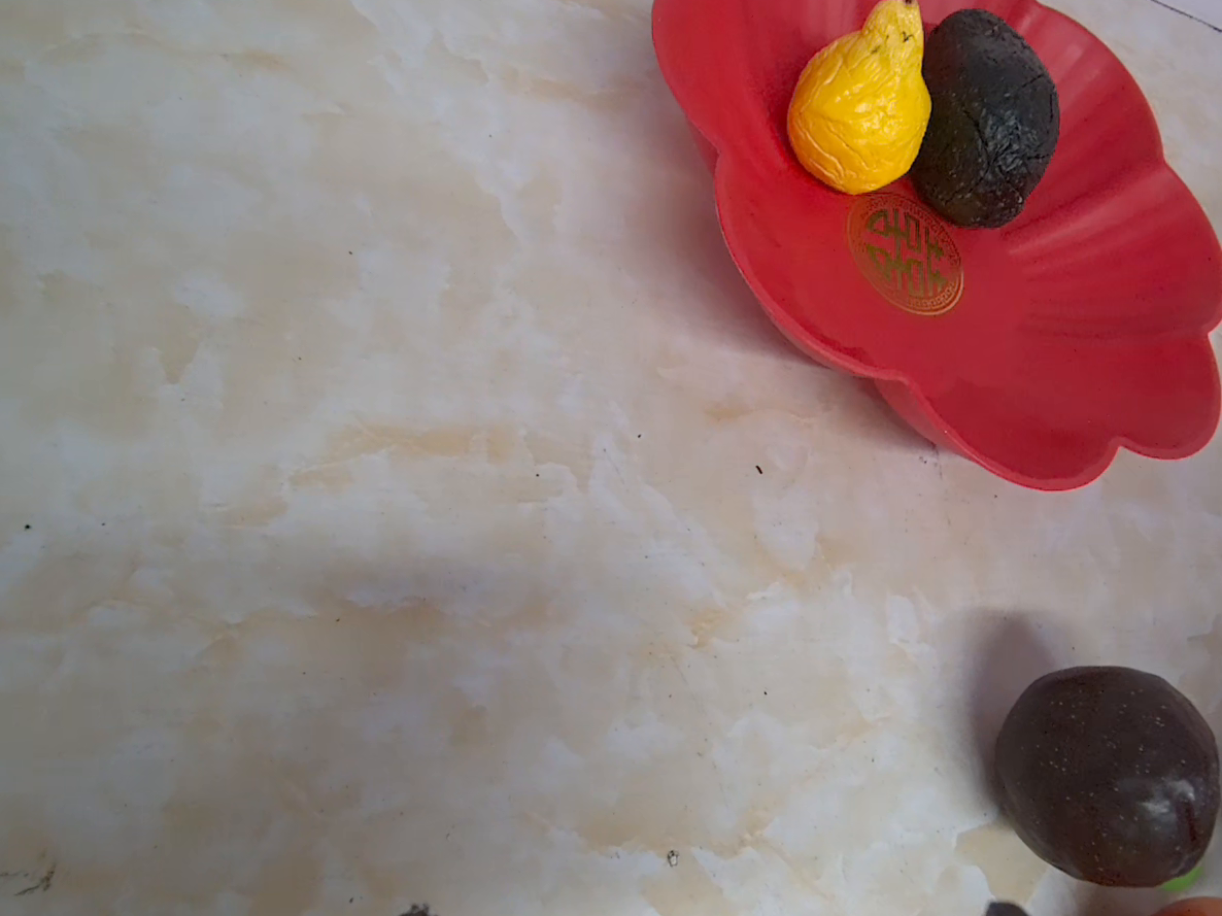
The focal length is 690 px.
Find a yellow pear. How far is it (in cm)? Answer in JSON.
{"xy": [860, 107], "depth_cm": 25.8}
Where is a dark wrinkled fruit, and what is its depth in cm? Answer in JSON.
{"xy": [1108, 759], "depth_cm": 19.4}
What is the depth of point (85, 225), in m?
0.185
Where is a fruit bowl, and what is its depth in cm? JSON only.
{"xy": [1025, 335], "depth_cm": 30.7}
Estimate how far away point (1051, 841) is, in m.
0.204
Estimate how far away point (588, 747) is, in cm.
19.3
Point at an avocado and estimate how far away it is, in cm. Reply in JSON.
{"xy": [991, 133], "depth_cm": 27.6}
